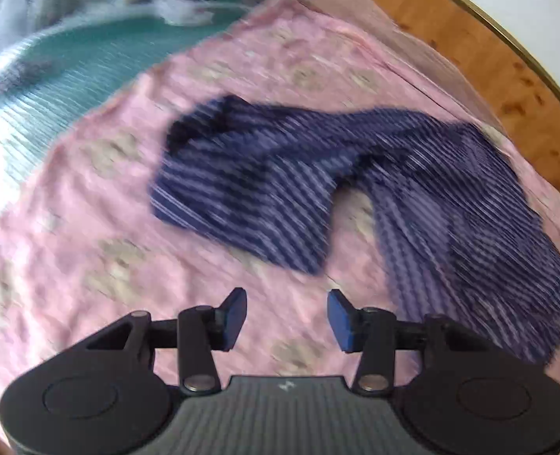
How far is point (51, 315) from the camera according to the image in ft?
0.561

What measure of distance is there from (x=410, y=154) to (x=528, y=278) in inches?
11.73

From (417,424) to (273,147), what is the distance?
25.7 centimetres

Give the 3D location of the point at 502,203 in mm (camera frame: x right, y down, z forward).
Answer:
(360, -40, 373)

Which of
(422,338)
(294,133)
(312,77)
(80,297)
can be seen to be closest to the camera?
(422,338)

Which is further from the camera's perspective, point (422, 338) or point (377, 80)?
point (377, 80)

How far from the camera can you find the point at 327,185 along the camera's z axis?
0.276 m

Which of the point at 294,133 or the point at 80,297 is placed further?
the point at 294,133

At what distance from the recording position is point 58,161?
0.224 meters

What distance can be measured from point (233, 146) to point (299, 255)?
4.37 inches

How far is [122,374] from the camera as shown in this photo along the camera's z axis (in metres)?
0.056

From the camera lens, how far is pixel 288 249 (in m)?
0.247

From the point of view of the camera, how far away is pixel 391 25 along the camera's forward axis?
0.420 metres

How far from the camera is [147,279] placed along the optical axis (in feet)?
0.687

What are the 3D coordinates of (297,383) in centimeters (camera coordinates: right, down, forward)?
(0.4, 3.5, 5.9)

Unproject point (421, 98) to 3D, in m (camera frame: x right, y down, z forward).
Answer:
(0.267, -0.247, 0.468)

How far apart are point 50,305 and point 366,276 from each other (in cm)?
28.1

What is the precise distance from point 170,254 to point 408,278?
0.719 ft

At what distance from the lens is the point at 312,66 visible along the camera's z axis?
0.400 m

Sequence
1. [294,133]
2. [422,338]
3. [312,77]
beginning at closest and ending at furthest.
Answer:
[422,338], [294,133], [312,77]

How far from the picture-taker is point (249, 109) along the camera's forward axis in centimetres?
28.6

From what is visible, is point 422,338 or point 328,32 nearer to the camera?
point 422,338

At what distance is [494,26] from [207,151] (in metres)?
0.567
